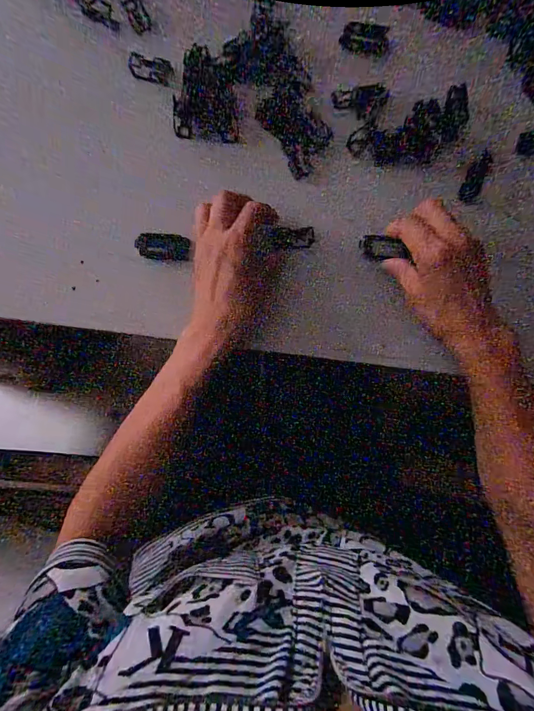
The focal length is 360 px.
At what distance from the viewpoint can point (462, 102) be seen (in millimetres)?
358

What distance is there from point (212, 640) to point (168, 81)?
0.466 m

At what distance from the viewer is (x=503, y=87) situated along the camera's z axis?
34.6 cm

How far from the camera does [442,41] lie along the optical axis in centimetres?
36.6

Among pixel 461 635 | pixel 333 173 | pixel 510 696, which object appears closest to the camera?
pixel 510 696

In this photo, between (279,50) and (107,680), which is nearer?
(107,680)

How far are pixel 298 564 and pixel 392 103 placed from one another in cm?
42.9

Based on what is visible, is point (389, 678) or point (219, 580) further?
point (219, 580)

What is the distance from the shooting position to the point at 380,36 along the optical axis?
0.376 metres

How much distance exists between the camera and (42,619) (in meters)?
0.225

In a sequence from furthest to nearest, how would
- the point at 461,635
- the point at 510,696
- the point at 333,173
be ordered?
1. the point at 333,173
2. the point at 461,635
3. the point at 510,696

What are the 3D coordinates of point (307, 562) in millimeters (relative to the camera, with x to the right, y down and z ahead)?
(29, 150, 264)

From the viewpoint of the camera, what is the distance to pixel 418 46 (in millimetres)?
370

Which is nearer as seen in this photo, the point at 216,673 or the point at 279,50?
the point at 216,673

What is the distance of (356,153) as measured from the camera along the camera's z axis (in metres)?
0.367

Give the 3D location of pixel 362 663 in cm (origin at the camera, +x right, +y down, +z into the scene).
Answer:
(5.3, 17.1, 20.2)

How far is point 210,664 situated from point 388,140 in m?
0.440

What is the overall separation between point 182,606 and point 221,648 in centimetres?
3.6

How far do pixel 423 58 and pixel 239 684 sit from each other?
0.533 metres

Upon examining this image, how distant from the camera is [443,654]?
0.669ft

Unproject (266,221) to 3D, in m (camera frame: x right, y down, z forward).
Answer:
(0.000, -0.125, 0.339)

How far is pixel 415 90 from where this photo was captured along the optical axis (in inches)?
14.56

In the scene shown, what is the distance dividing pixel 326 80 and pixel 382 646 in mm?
477
